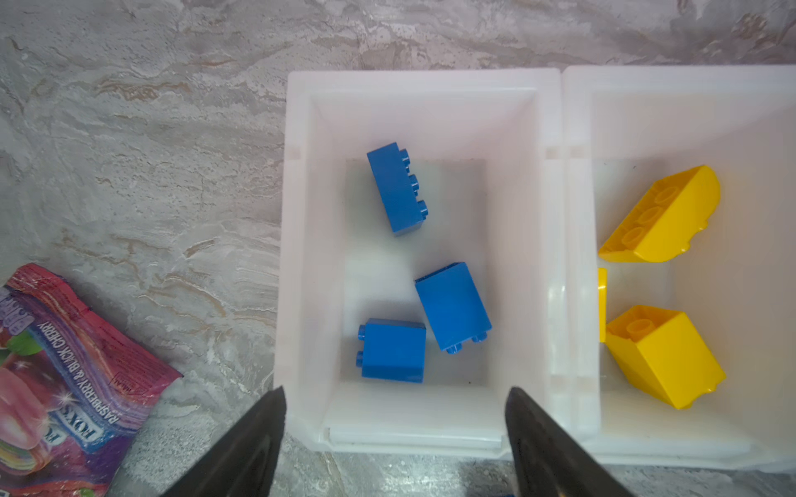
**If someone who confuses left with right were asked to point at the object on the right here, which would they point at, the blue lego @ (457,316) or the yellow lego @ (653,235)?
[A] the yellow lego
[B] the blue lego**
[B] the blue lego

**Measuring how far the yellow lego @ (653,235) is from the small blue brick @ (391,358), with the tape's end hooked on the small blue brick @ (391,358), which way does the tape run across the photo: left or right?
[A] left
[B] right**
[B] right

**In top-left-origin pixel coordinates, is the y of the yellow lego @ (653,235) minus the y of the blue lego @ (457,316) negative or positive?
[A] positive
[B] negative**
[B] negative

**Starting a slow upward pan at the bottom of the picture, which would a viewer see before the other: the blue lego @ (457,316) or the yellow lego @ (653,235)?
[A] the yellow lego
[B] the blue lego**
[B] the blue lego

